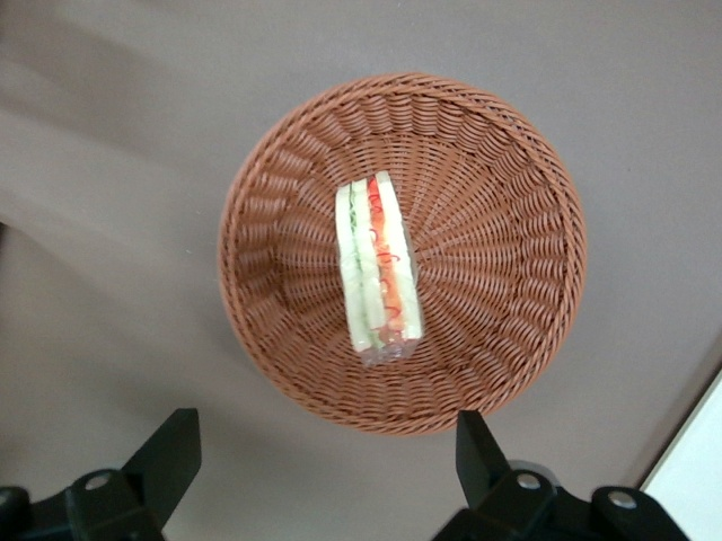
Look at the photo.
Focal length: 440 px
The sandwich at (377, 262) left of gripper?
No
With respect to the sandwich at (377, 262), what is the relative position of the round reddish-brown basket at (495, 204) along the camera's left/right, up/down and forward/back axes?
Right by 10.4 cm, up by 5.2 cm and forward by 6.8 cm
